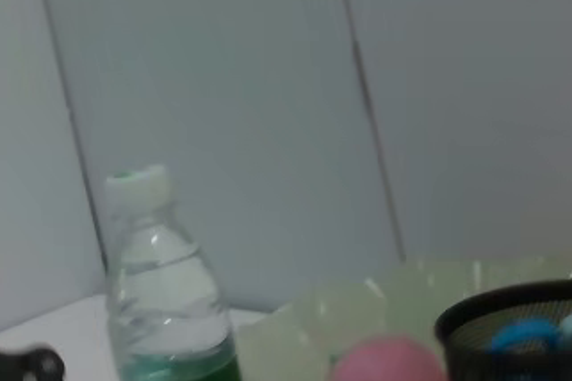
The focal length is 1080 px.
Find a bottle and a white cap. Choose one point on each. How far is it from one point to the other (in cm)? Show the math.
Bottle: at (170, 326), depth: about 50.4 cm
White cap: at (134, 193), depth: about 51.3 cm
Offset across the image: about 6.3 cm
Depth offset = 51.3 - 50.4 = 0.9 cm
Total distance = sqrt(offset across the image^2 + depth offset^2) = sqrt(6.3^2 + 0.9^2) = 6.4 cm
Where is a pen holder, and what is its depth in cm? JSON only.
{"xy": [555, 364], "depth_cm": 38.3}
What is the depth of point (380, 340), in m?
0.57
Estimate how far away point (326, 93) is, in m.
0.76
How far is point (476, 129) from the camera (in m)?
0.66
